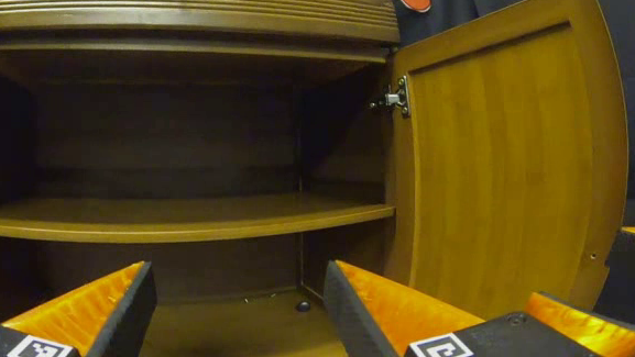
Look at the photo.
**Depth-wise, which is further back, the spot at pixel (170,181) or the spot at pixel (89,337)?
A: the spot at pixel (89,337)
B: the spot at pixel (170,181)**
B

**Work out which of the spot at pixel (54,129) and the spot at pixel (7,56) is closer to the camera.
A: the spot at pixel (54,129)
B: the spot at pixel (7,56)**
B

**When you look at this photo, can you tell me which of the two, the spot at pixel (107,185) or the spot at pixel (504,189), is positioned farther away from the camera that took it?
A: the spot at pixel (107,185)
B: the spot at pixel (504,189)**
A

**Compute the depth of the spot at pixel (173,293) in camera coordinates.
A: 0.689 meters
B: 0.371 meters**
A

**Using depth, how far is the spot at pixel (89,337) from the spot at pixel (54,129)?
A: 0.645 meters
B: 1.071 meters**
A

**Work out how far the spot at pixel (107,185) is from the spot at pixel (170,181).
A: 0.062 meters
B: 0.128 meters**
B

